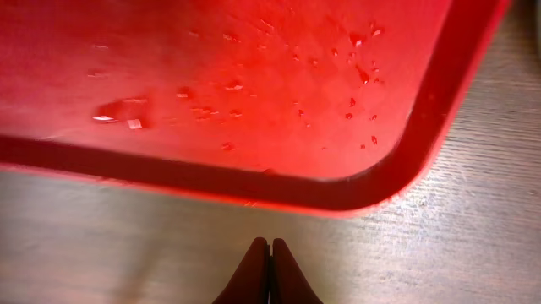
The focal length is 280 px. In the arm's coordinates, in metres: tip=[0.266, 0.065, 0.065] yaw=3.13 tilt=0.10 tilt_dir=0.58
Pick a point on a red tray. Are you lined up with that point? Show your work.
Red tray: pixel (273, 104)
Going straight down, the gripper lands at: (279, 149)
Error right in the picture ≈ -0.004 m
Error up in the picture ≈ 0.028 m
Picture right, in the arm's axes = (cos(yaw), sin(yaw)) = (cos(3.13), sin(3.13)) = (-1.000, 0.012)
Picture up, in the arm's axes = (-sin(yaw), cos(yaw)) = (-0.012, -1.000)
Move = error right × picture right + error up × picture up = -0.004 × (-1.000, 0.012) + 0.028 × (-0.012, -1.000) = (0.004, -0.028) m
Goal = tip + move = (0.266, 0.065) + (0.004, -0.028) = (0.270, 0.037) m
Distance to move = √(0.004² + (-0.028)²) = 0.028 m
Lined up (within 0.02 m)? 0.028 ≥ 0.02, so no
